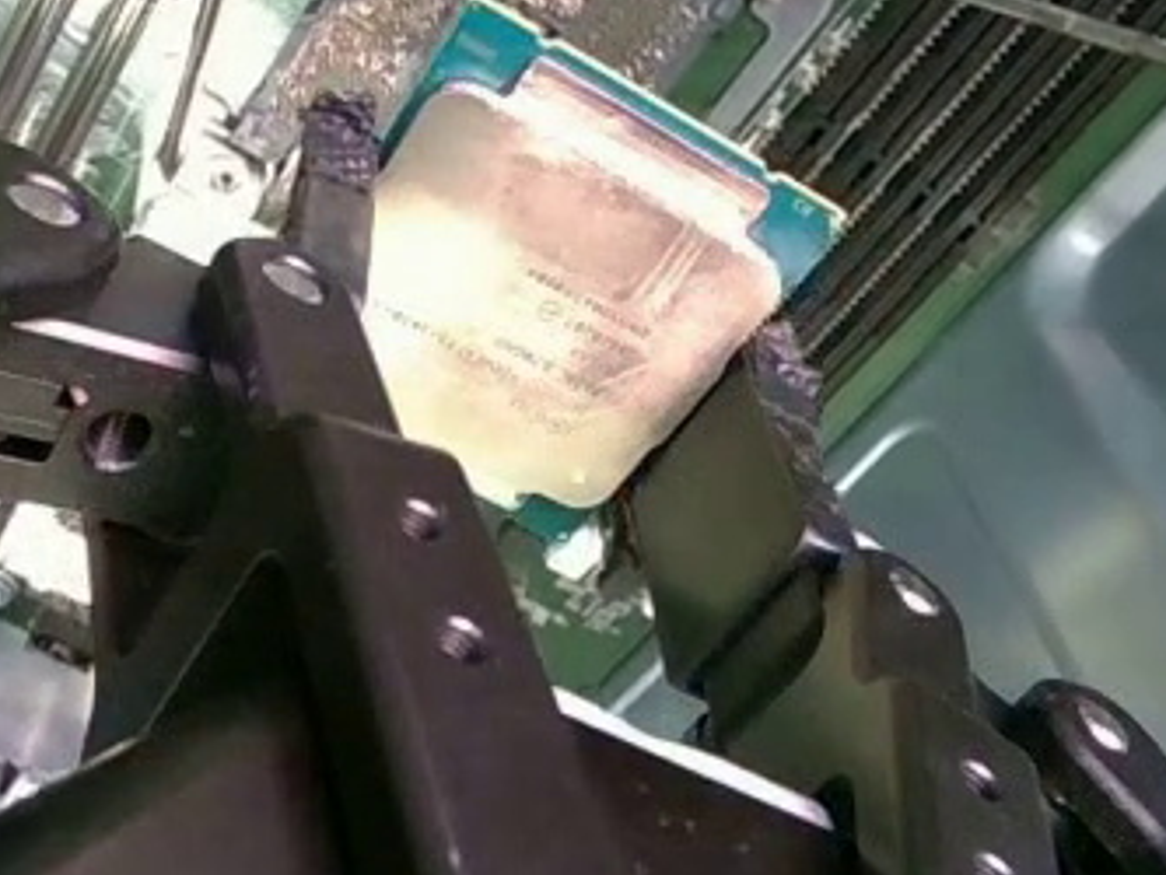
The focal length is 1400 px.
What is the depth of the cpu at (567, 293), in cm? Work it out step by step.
Actual span ≈ 4.3 cm
Edges: (366, 169), (711, 383)
Span in pixels = √((711 − 366)² + (383 − 169)²) = 406 px
Distance = focal length × actual span ÷ span in pixels = 1400 × 4.3 ÷ 406 = 14.8 cm
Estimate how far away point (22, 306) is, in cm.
9.8
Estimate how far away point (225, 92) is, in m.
0.203
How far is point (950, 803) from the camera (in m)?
0.090
